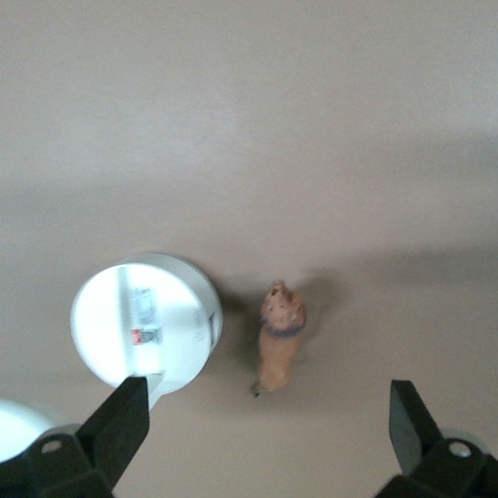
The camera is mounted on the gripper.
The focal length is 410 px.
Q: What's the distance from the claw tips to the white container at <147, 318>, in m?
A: approx. 0.211 m
